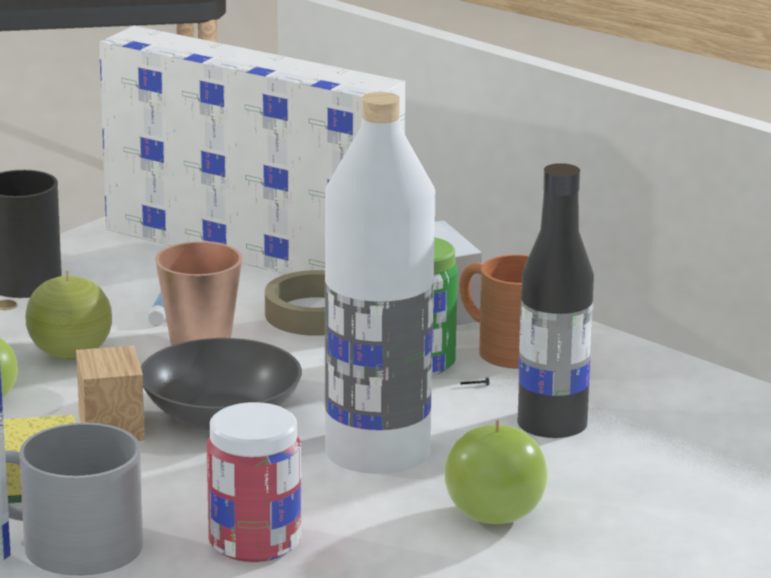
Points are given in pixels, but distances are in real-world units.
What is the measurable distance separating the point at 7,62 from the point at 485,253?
245.2 centimetres

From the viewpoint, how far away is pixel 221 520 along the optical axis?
2.069 meters

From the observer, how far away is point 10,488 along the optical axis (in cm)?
215.8

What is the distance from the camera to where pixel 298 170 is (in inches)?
99.85

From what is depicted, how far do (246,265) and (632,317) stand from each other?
38.0cm

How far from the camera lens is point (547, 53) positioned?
5.109 meters

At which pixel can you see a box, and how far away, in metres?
(226,144), 2.569 metres

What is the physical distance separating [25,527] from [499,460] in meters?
0.368

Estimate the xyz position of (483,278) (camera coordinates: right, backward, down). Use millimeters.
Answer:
(87, -2390, -10)

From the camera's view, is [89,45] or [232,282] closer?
[232,282]

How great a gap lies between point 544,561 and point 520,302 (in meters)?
0.350

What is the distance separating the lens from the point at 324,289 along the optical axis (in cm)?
253.5

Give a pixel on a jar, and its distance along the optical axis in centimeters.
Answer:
(254, 482), 204.6 centimeters

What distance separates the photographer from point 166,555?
6.857 feet

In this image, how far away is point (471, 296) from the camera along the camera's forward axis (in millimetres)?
2479

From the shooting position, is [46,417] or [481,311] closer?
[46,417]

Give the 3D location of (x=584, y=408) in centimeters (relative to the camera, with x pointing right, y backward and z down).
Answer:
(16.8, -228.2, 10.1)

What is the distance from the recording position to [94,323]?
7.807 feet

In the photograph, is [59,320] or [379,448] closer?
[379,448]
